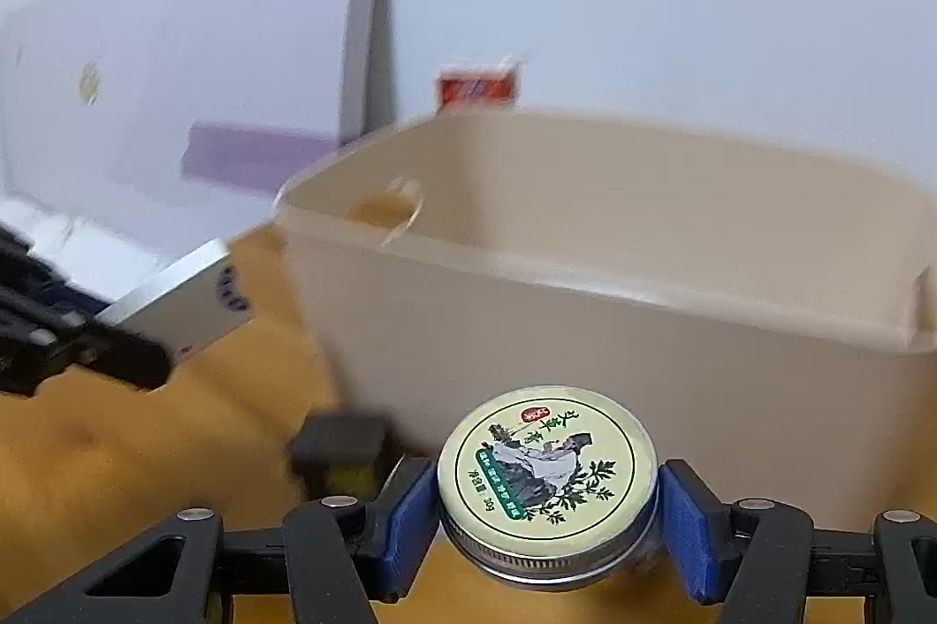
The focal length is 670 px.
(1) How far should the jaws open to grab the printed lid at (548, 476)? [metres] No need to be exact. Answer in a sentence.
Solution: To grasp the printed lid at (548, 476), the gripper must open about 0.04 meters.
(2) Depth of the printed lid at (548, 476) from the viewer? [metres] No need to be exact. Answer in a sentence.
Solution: The camera is separated from the printed lid at (548, 476) by 0.12 meters.
